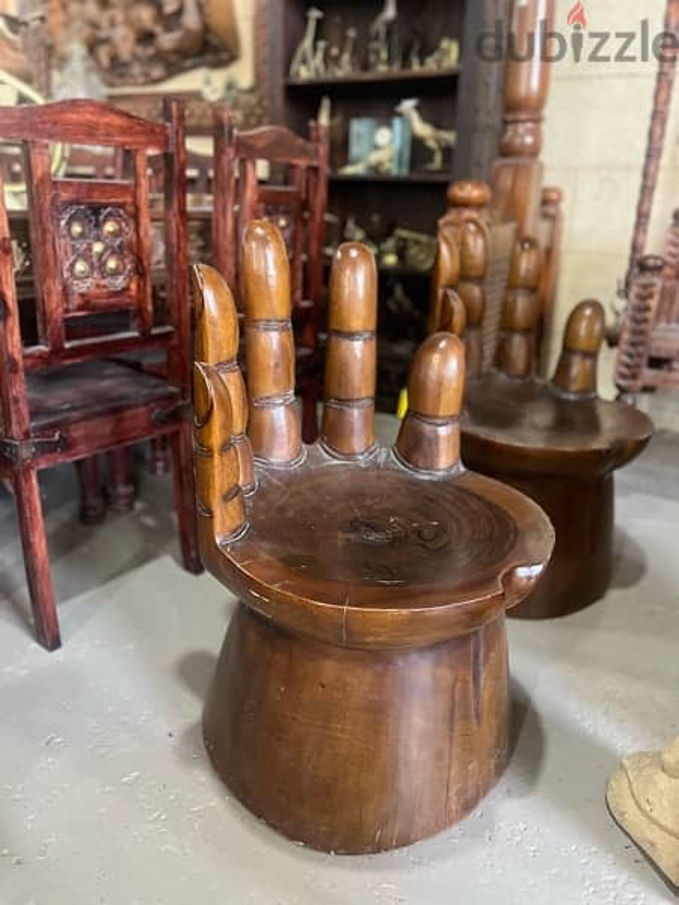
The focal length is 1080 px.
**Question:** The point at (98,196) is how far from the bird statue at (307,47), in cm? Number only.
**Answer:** 180.6

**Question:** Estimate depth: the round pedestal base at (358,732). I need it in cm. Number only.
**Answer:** 160.4

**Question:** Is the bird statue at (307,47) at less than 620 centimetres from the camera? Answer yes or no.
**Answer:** yes

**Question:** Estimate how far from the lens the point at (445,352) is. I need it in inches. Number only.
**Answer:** 70.3

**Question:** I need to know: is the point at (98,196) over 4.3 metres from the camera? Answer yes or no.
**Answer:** no

